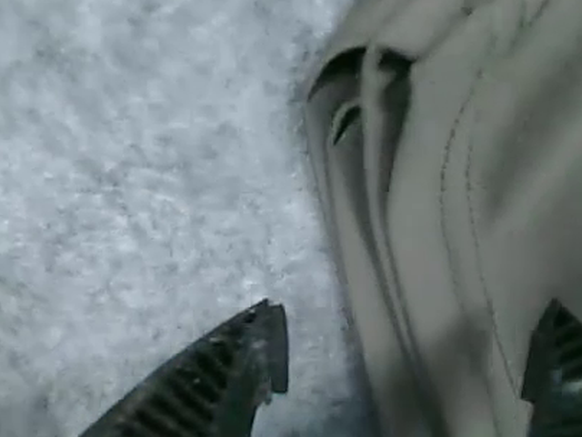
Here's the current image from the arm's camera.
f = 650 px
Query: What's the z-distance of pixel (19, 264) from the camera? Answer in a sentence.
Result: The distance from the camera to pixel (19, 264) is 13.0 cm.
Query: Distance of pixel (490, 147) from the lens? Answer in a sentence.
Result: The distance between the lens and pixel (490, 147) is 13.0 cm.
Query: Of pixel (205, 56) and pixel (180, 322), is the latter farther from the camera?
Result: yes
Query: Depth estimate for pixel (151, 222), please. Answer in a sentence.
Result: The camera sees pixel (151, 222) at a depth of 12.9 cm.
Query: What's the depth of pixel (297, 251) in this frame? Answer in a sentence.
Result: Pixel (297, 251) sits 13.5 cm from the camera.
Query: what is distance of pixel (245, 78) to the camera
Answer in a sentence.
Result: The z-distance from the camera to pixel (245, 78) is 12.0 cm.
